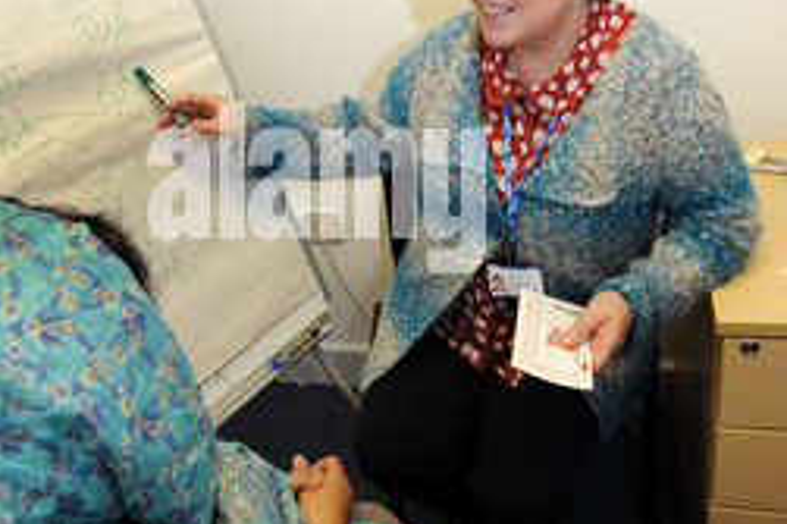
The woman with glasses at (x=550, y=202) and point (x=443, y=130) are 0.2 m apart.
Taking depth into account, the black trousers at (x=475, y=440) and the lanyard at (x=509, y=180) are 0.5 m apart.
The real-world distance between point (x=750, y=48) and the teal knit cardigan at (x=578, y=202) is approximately 0.6 m.
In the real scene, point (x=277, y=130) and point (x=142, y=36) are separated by 0.3 m, point to point.
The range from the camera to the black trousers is 1.8 m.
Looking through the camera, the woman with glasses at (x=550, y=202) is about 1.6 m away.
